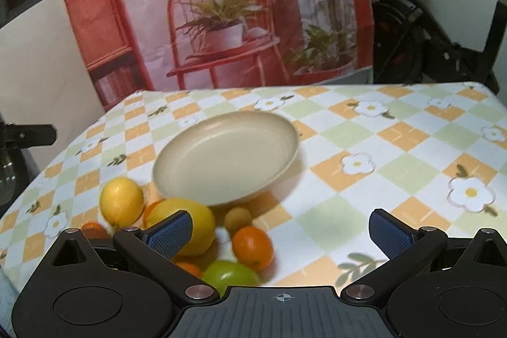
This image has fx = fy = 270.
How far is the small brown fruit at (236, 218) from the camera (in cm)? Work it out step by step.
Real size ≈ 2.9 cm
Edges: (224, 226), (249, 211)
Apparent size = sqrt((249 - 224)^2 + (226 - 211)^2) = 29 px
Distance from the camera = focal length * real size / apparent size = 270 * 2.9 / 29 = 27.0 cm
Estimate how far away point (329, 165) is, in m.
0.325
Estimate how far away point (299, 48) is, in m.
1.113
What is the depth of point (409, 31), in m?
1.093
